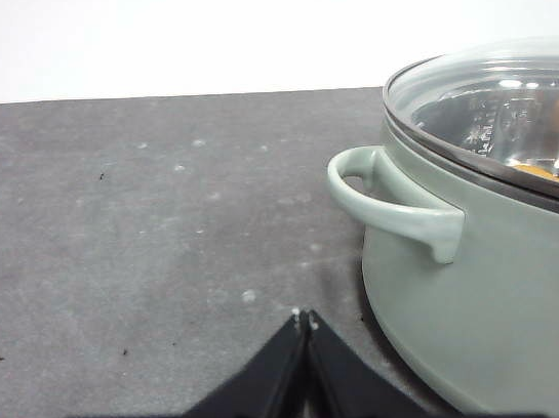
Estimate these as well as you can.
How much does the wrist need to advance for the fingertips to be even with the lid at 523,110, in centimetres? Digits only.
21.4
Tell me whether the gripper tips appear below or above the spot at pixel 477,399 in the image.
above
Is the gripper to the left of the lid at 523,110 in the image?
yes
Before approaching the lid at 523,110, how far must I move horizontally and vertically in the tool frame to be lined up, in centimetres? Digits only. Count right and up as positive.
(14.9, 3.8)
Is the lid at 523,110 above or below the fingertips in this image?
above
